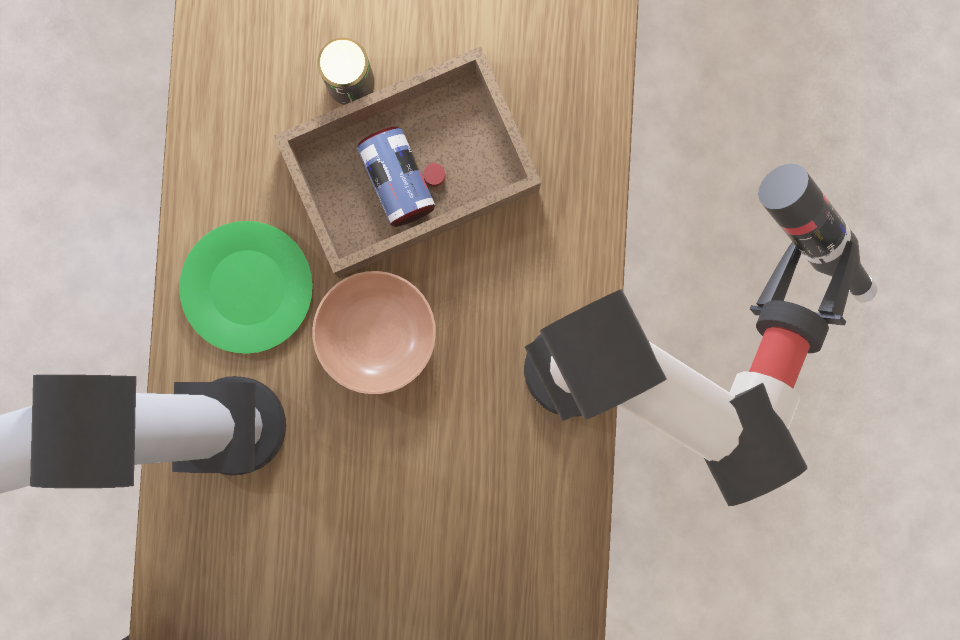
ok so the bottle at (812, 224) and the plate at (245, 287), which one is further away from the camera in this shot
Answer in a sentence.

I think the plate.

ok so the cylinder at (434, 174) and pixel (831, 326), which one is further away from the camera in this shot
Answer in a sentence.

I think pixel (831, 326).

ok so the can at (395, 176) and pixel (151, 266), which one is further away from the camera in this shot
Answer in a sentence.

I think pixel (151, 266).

